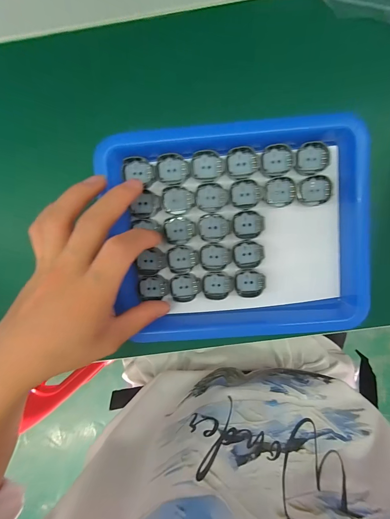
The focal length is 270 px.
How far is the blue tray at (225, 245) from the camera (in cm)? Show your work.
Edges: (93, 169), (369, 169)
Physical span ≈ 24.5 cm
Apparent span = 369 - 93 = 276 px
Depth = focal length · physical span / apparent span = 270 · 24.5 / 276 = 24.0 cm
